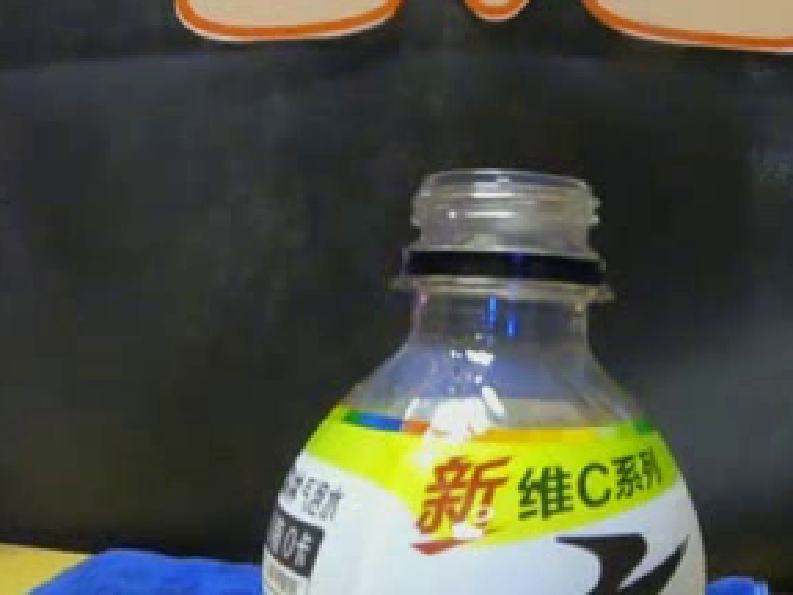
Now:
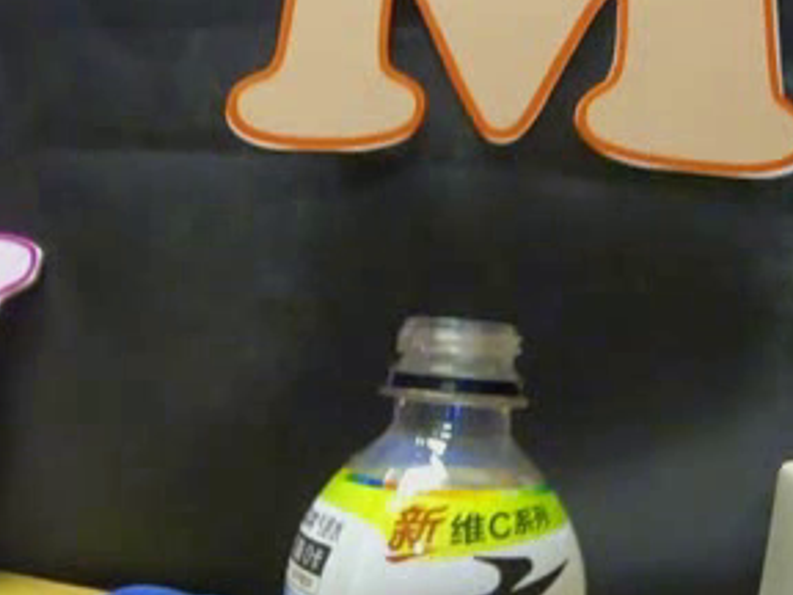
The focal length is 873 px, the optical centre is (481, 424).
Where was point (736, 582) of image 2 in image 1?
[785, 511]
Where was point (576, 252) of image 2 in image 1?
[590, 141]
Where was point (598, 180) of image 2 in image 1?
[610, 60]
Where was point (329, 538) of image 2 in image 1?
[320, 515]
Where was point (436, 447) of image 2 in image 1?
[481, 363]
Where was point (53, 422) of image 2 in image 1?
[12, 371]
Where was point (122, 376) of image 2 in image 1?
[83, 312]
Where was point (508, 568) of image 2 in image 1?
[610, 552]
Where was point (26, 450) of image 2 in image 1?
out of view
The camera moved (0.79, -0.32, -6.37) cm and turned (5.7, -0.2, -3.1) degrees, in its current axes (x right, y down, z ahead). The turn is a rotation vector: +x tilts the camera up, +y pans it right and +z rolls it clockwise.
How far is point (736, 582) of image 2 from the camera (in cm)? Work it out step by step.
Match in image 1: (785, 511)
Lens distortion: too large to triangulate
Estimated depth ≈ 51.0 cm
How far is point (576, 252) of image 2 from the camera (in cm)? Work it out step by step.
Match in image 1: (590, 141)
Lens distortion: too large to triangulate
Estimated depth ≈ 49.5 cm
